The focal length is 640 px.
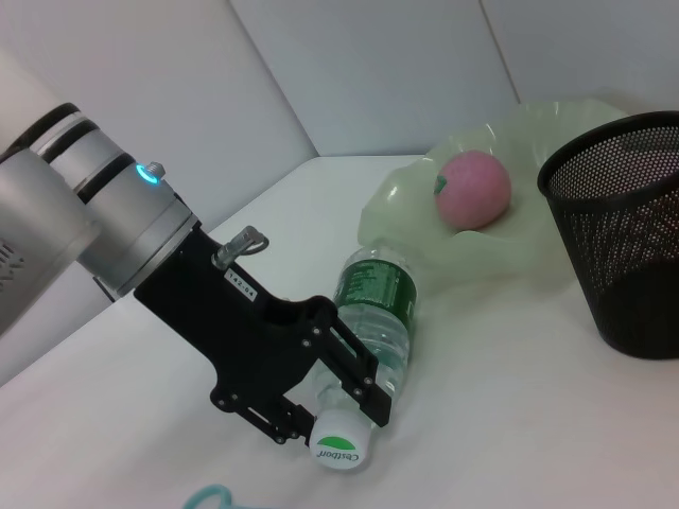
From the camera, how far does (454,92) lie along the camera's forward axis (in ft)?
2.185

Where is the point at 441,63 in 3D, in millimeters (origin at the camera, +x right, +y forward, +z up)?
(96, 650, 195)

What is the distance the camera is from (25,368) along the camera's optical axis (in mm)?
804

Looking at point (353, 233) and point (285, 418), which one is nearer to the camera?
point (285, 418)

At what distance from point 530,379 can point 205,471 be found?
0.234 metres

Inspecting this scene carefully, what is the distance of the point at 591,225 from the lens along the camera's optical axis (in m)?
0.312

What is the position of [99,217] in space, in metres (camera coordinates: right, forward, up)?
(-0.112, 0.292, 0.017)

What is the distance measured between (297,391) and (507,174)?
24.9 cm

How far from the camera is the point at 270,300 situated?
1.122ft

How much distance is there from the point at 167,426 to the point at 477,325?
0.269 meters

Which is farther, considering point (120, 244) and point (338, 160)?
point (338, 160)

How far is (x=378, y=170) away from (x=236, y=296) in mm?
500

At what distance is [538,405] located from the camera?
35.6 cm

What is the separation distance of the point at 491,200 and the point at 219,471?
0.955 ft

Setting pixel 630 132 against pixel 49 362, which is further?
pixel 49 362

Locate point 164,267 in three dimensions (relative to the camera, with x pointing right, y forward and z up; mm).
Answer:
(-88, 311, -6)

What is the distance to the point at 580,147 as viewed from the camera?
1.178 ft

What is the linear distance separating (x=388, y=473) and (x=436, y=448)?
0.031 metres

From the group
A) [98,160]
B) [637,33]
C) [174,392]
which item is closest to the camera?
[98,160]

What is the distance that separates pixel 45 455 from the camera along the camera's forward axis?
1.934 feet

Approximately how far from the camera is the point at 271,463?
0.424 m

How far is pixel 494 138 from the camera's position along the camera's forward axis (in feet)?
1.919

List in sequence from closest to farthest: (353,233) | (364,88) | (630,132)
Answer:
(630,132) < (353,233) < (364,88)
